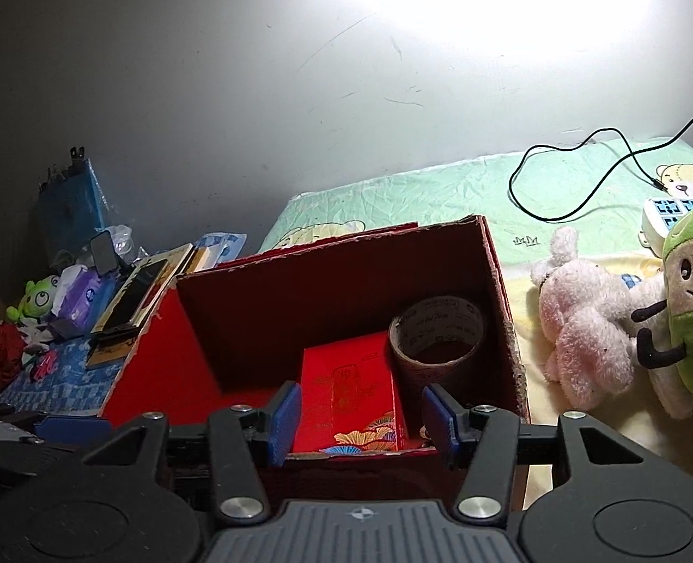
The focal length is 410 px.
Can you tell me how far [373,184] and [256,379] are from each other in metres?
0.400

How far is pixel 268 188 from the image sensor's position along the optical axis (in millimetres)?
706

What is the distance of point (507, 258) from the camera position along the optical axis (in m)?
0.417

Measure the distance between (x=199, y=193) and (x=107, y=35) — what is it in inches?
14.73

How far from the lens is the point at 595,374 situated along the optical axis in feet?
0.769

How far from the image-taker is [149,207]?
772mm

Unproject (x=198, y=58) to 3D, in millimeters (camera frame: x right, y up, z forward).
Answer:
(-248, 368, 566)

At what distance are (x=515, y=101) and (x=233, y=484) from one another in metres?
0.623

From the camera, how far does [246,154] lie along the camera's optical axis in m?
0.669

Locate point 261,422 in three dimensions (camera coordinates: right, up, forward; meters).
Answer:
(-0.022, -0.035, 0.096)

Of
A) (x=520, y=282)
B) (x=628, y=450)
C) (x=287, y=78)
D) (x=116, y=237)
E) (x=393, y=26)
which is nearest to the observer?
(x=628, y=450)

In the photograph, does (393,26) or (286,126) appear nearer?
(393,26)

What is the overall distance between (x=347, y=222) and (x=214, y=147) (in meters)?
0.295

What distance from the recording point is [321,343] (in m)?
0.338

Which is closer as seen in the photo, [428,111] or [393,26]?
[393,26]

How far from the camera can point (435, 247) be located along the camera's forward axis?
29.2 cm

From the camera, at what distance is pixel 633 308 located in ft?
0.761

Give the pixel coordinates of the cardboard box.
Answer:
(514, 352)
